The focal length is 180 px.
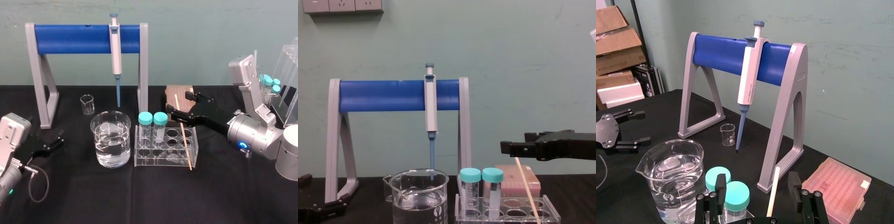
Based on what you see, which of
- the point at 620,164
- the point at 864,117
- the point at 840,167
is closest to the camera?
the point at 840,167

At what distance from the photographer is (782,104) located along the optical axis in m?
0.31

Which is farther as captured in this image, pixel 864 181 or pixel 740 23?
pixel 740 23

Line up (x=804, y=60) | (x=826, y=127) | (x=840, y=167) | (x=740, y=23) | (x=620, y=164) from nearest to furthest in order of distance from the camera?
(x=804, y=60) → (x=840, y=167) → (x=620, y=164) → (x=826, y=127) → (x=740, y=23)

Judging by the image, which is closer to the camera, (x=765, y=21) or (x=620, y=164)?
(x=620, y=164)

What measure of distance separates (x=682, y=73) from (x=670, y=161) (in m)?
1.21

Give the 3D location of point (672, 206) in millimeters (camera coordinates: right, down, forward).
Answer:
(-111, 136, 271)

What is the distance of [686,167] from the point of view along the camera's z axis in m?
0.30

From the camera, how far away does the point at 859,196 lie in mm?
299

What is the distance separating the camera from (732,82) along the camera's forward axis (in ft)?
3.39

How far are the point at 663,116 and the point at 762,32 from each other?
0.53m

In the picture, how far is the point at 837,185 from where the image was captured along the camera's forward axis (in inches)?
12.58

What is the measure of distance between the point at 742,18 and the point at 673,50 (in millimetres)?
732

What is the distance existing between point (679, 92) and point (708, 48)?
0.47 m

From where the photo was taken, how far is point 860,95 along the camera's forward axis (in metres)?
0.61

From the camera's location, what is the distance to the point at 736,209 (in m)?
0.21

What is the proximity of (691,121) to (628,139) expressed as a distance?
0.18 m

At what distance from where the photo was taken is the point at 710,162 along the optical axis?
1.438ft

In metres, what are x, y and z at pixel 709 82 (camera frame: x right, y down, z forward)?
(-0.109, -0.096, 0.535)

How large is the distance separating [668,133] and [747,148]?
0.801 ft

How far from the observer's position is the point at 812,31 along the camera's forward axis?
641 millimetres

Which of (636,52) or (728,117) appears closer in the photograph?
(728,117)

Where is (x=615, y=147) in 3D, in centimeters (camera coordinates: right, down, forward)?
(-24.4, 6.0, 33.9)
